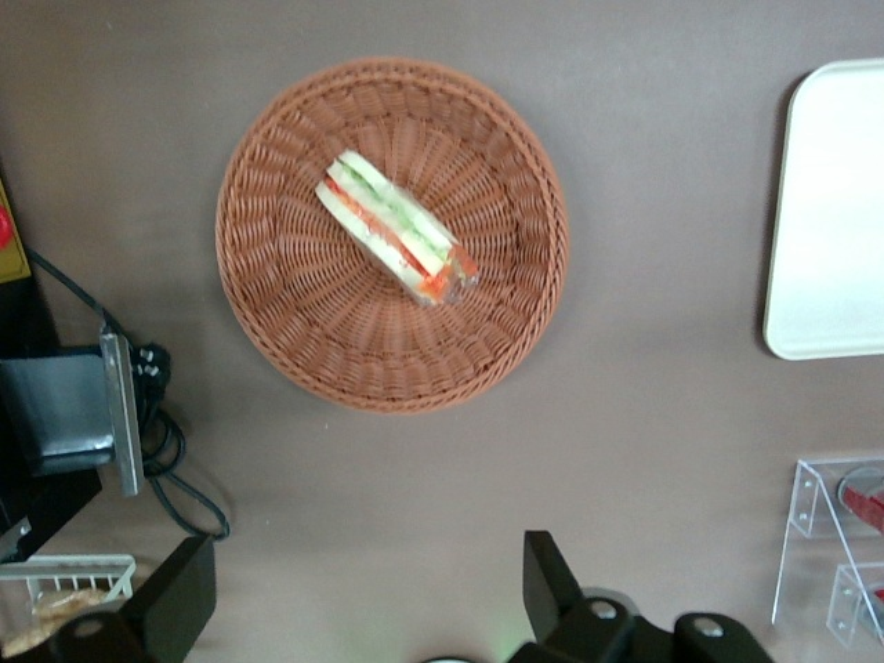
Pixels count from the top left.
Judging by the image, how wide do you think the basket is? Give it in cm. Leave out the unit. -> 28.9
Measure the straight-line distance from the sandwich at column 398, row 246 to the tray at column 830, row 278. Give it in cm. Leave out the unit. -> 42.3
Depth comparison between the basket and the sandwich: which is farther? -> basket
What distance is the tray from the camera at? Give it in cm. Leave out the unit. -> 51.2
